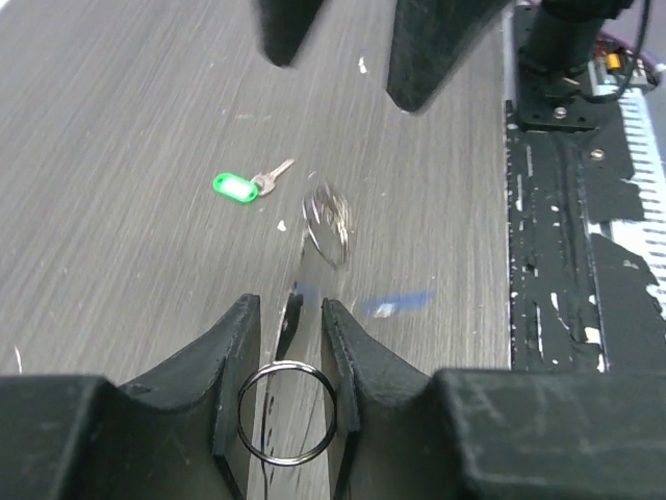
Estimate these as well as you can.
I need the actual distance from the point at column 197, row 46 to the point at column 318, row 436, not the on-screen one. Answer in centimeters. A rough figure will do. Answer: 49 cm.
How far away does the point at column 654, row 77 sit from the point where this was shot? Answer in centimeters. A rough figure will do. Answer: 48 cm.
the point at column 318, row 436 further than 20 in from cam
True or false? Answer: False.
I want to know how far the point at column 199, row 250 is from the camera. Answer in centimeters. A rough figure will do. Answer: 39 cm.
